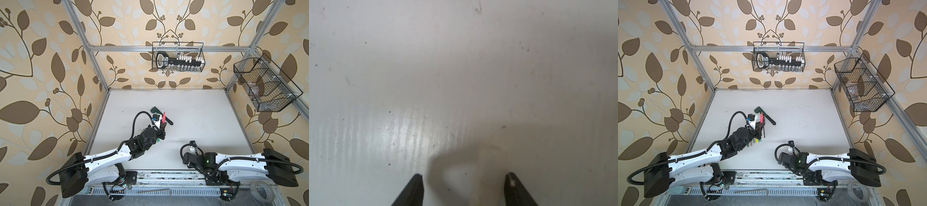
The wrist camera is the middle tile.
To bring the tool in line with the pale translucent cap at 485,190, nudge it right.
In this image, the depth of the pale translucent cap at 485,190 is roughly 0.098 m.
In tool coordinates, the vertical delta from the gripper's pointing axis to the pale translucent cap at 485,190 is 0.007 m down.
